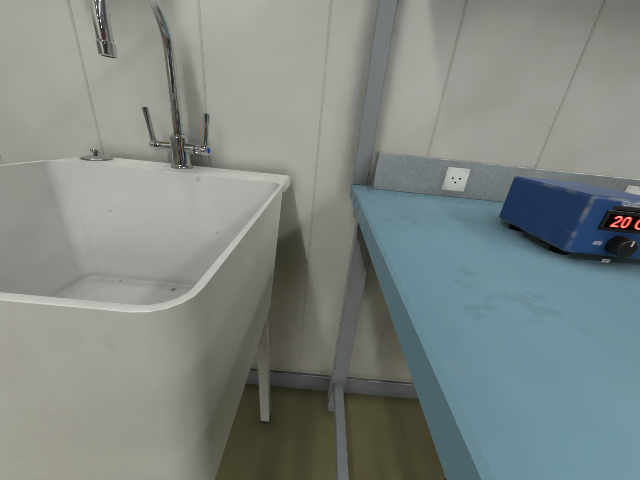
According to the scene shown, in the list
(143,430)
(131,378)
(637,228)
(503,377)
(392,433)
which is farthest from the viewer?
(392,433)

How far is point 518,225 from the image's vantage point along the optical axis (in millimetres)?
420

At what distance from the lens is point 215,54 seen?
623 millimetres

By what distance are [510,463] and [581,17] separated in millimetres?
910

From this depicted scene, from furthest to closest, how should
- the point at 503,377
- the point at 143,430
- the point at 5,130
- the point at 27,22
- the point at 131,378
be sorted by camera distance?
1. the point at 5,130
2. the point at 27,22
3. the point at 143,430
4. the point at 131,378
5. the point at 503,377

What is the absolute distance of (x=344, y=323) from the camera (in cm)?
81.7

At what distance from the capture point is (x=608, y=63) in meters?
0.610

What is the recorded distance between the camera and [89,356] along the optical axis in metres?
0.200

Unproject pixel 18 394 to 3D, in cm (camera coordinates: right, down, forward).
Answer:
(-26.5, 13.6, 22.6)

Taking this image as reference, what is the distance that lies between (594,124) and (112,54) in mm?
1071

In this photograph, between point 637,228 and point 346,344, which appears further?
point 346,344

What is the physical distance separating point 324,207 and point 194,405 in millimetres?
593

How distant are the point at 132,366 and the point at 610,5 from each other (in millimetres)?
1069

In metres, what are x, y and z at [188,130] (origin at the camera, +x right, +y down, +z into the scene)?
(-0.354, -0.295, 0.692)

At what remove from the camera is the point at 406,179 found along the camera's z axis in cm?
64.5

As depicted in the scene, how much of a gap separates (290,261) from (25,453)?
0.628 metres

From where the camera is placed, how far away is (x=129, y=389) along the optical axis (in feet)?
0.714

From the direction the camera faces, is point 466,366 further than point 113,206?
No

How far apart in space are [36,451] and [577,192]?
2.269 ft

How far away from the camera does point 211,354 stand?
0.260 m

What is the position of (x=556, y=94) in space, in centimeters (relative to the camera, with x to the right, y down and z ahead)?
(58.7, -36.1, 63.8)

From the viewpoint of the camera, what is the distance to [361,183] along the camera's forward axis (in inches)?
27.03

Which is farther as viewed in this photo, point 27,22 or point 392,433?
point 392,433
